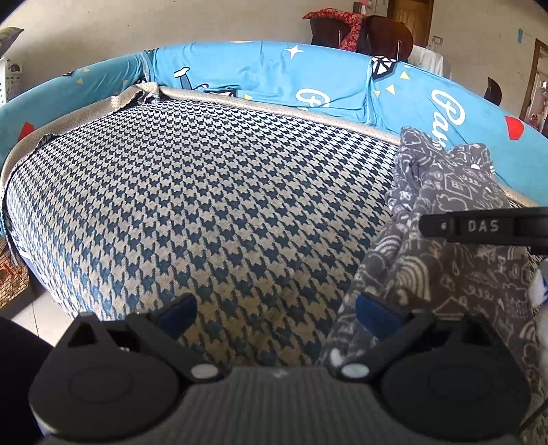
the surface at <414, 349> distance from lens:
7 centimetres.
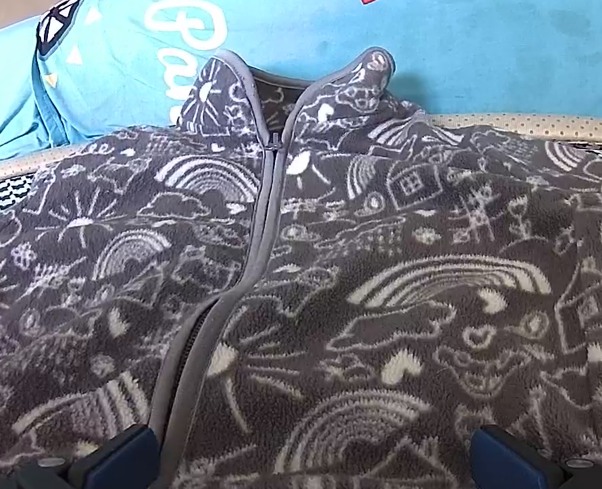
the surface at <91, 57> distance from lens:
45 centimetres.
